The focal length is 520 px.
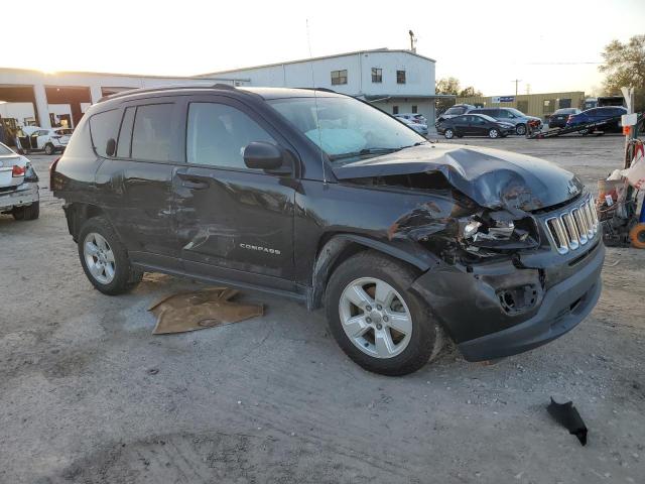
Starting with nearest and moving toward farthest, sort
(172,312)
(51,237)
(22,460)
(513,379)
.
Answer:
(22,460) < (513,379) < (172,312) < (51,237)

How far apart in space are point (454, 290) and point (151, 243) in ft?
8.86

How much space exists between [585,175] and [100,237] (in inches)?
417

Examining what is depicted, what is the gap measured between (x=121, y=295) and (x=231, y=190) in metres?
2.14

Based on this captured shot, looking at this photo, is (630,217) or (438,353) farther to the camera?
(630,217)

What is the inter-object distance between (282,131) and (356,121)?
0.86 metres

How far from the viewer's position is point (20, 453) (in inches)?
112

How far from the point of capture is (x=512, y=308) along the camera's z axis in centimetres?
292

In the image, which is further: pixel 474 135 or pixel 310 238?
pixel 474 135

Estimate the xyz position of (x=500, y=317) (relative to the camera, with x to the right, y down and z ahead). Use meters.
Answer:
(0.98, 0.41, 2.89)

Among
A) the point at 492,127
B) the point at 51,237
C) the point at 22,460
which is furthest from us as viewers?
the point at 492,127

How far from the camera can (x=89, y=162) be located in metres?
4.98

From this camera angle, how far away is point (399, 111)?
1973 inches

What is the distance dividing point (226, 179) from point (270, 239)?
0.57m

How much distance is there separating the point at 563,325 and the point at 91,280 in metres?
4.34

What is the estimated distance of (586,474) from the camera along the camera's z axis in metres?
2.46

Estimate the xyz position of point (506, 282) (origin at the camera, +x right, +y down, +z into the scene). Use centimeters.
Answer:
(101, 22, 287)

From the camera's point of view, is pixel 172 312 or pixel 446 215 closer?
pixel 446 215

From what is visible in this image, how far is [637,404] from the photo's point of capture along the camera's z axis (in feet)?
9.71

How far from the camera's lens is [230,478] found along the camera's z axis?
101 inches

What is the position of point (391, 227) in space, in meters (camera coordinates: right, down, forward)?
(0.41, -0.09, 3.08)

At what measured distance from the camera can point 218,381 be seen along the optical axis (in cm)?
348

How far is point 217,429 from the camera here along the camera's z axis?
297 cm
